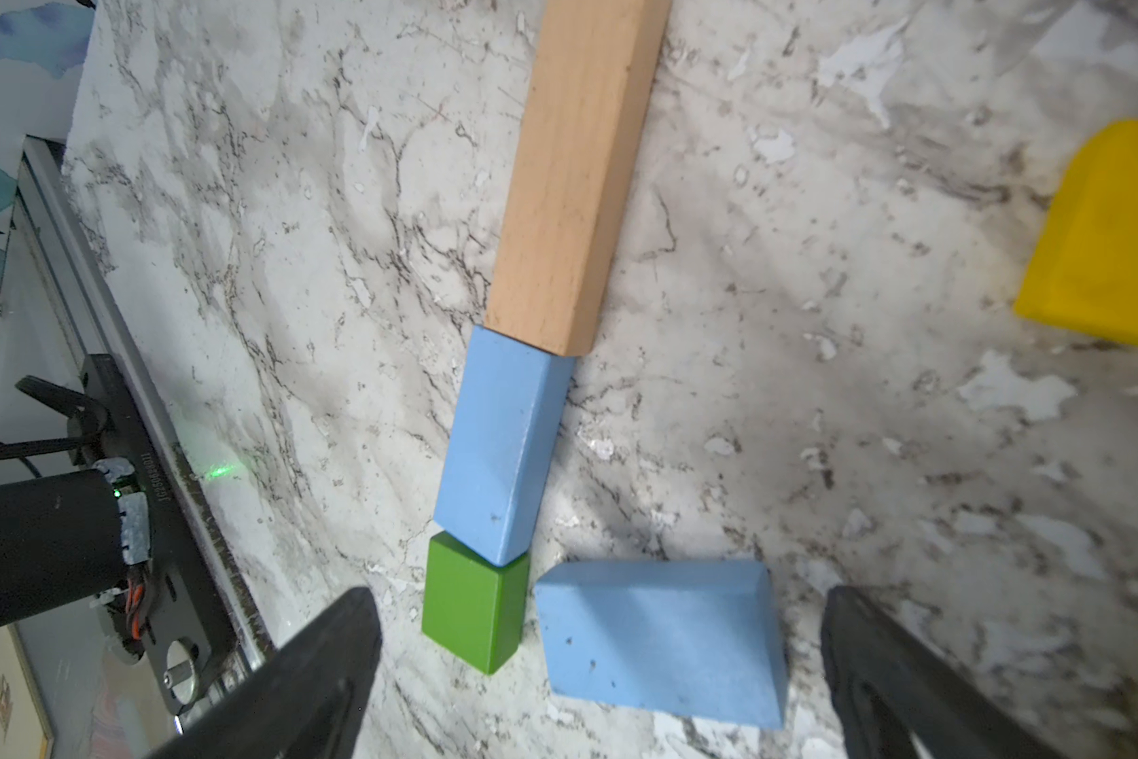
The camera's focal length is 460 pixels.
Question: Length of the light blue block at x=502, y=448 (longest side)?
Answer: 60 millimetres.

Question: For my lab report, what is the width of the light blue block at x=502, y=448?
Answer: 32 millimetres.

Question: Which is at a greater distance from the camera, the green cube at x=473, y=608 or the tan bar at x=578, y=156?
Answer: The green cube.

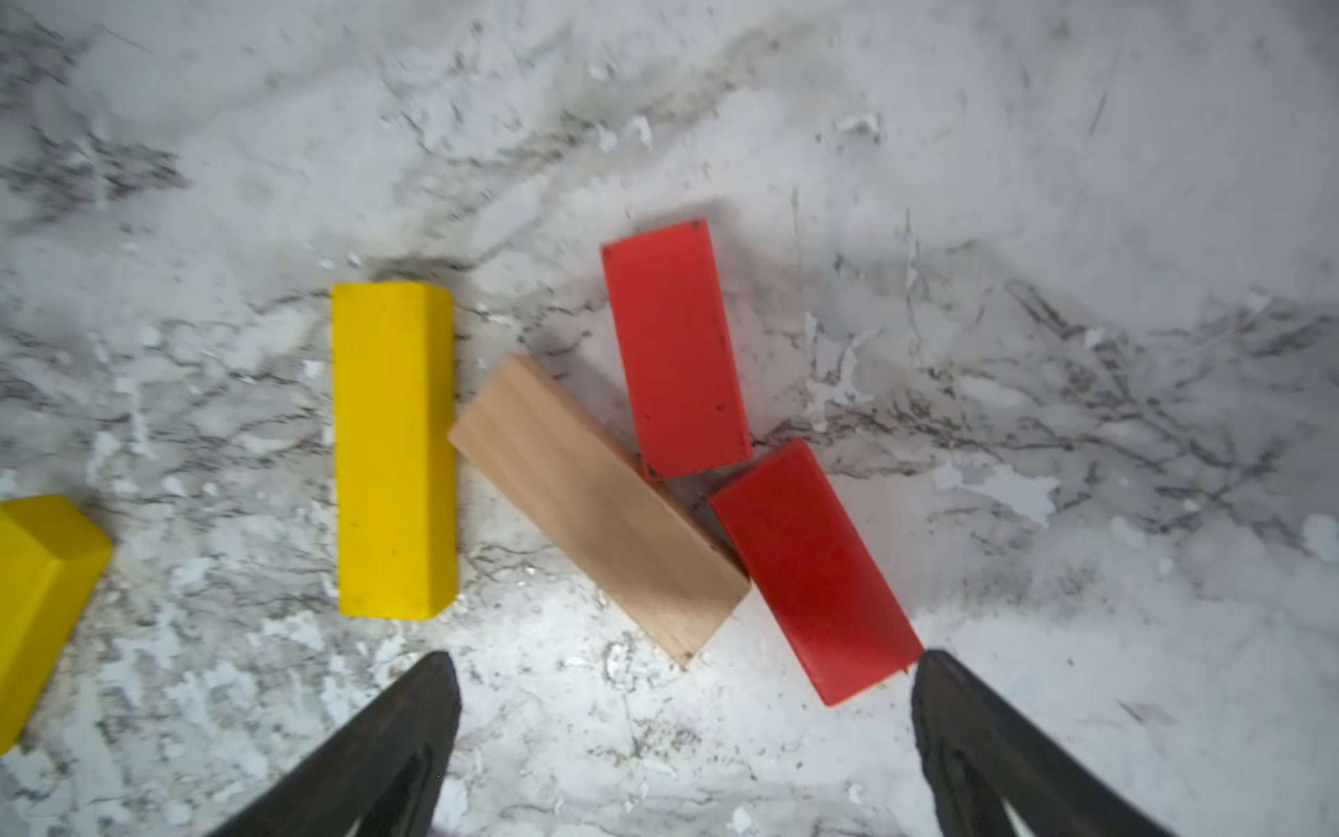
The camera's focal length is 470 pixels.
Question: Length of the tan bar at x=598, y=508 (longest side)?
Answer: 89 millimetres.

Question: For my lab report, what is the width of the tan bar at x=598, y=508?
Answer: 31 millimetres.

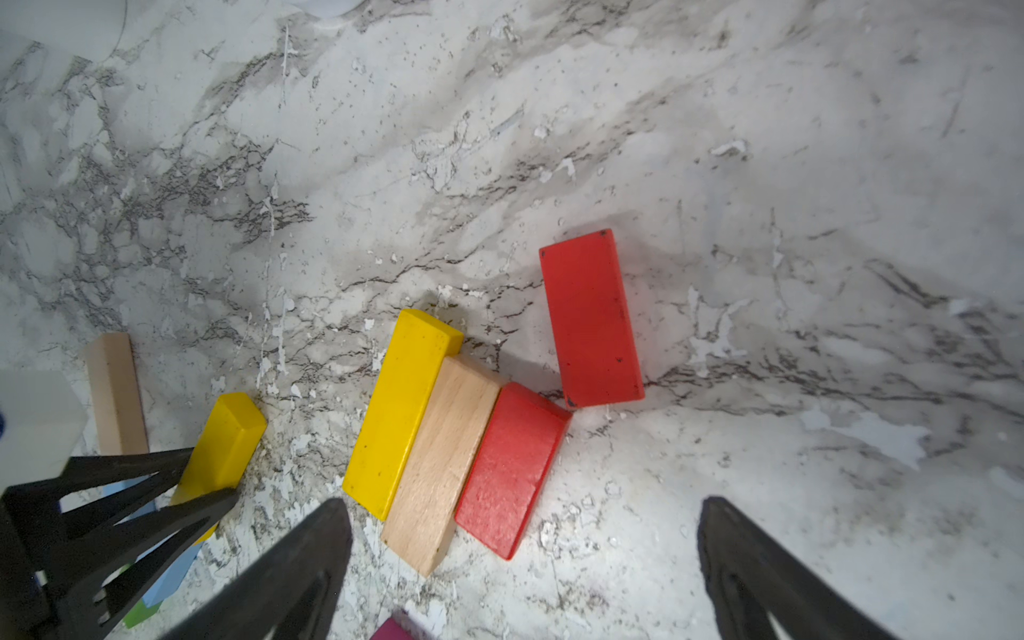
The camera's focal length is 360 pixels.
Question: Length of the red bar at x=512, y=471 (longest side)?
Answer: 64 millimetres.

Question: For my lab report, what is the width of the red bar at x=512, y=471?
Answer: 31 millimetres.

